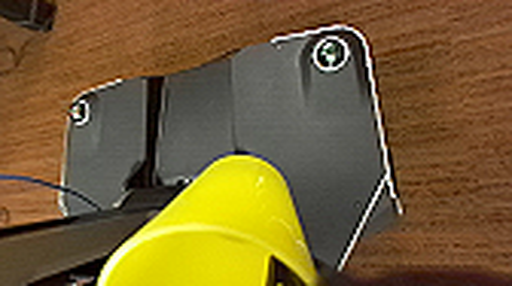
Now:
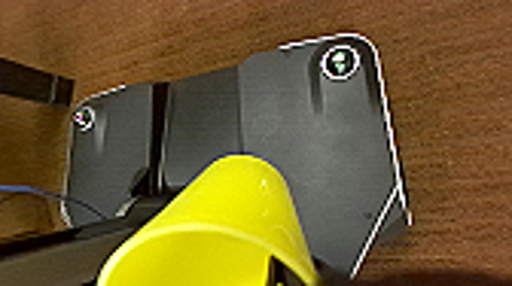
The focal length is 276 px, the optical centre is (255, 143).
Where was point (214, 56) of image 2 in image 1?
[208, 49]
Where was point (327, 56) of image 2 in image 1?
[318, 47]
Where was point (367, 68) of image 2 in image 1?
[356, 57]
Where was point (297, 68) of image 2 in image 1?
[288, 60]
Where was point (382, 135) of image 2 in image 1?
[371, 126]
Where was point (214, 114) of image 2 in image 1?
[208, 107]
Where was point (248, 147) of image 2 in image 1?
[241, 139]
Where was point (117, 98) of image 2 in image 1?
[113, 92]
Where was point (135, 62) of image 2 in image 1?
[130, 55]
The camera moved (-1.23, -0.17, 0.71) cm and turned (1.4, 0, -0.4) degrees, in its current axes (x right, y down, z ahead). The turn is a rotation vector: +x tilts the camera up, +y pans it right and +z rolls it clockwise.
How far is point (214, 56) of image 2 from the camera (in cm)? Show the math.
In image 1: (208, 49)
Lens distortion: small
Without the rotation = (208, 49) rotated by (-1.4, 0, 0.4) degrees = (209, 56)
Disparity in x = 209 - 214 = -5 px, too small to triangulate
Depth ≈ 64.2 cm
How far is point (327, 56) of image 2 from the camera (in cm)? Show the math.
In image 1: (318, 47)
Lens distortion: small
Without the rotation = (318, 47) rotated by (-1.4, 0, 0.4) degrees = (318, 55)
Disparity in x = 318 - 327 = -9 px, too small to triangulate
Depth ≈ 43.0 cm
